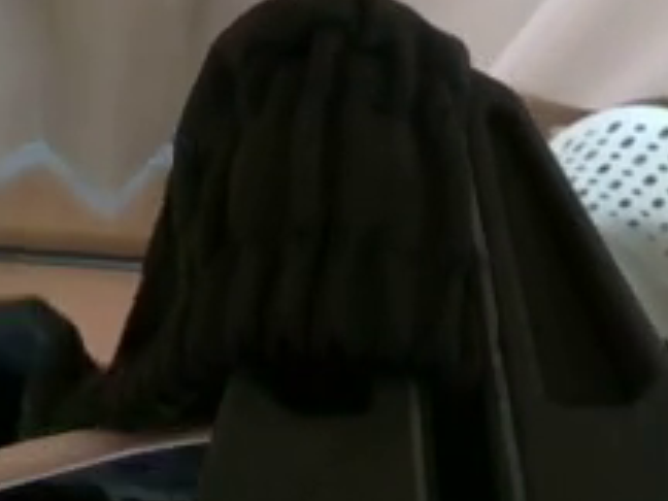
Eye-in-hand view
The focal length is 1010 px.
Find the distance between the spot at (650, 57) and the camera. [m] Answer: 1.057
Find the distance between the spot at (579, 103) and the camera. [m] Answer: 1.169
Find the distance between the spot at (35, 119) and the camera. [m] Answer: 1.241
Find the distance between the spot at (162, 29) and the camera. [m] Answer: 1.019
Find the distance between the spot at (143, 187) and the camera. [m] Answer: 1.360
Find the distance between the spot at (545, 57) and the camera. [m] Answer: 1.107
